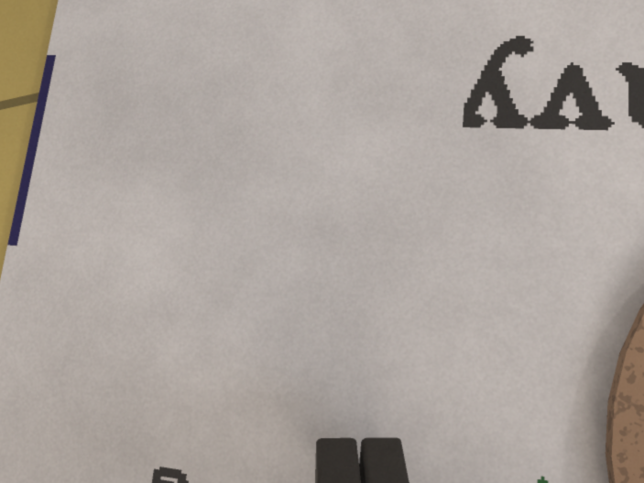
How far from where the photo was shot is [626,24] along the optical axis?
0.116 m

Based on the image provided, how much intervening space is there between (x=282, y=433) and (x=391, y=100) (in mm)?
71

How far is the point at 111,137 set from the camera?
0.134 meters

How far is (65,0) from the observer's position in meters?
0.145

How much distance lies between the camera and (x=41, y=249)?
132 mm

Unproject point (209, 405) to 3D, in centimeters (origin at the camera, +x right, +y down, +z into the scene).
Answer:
(-2.2, 3.3, 11.7)

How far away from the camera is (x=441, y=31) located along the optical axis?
0.123 meters

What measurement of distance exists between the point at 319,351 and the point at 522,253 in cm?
4.3

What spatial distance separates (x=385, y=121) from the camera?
12.2cm

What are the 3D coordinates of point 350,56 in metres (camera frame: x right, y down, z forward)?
(0.006, -0.040, 0.126)

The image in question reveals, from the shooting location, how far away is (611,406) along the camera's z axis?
3.94 inches

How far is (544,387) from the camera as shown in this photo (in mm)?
105

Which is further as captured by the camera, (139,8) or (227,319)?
(139,8)

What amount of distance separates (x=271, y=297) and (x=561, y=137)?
65 mm

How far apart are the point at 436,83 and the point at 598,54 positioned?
3.2 cm

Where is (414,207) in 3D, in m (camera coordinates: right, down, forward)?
(0.018, -0.007, 0.117)

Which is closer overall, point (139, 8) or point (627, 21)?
point (627, 21)

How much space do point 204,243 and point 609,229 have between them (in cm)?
8.0

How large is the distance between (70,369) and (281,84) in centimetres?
7.6

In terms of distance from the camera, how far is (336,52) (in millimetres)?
127
